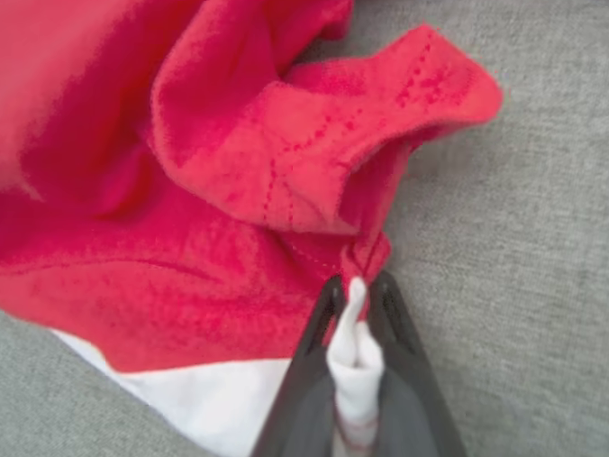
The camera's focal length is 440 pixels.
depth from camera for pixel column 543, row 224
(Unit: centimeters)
approx. 9 centimeters
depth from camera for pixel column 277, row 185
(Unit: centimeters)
approx. 9 centimeters
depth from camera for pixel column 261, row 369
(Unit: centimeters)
approx. 9 centimeters
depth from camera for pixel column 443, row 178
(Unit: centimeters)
approx. 10 centimeters
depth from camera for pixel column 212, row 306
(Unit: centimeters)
approx. 11 centimeters
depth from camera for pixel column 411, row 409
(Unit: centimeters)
approx. 6 centimeters
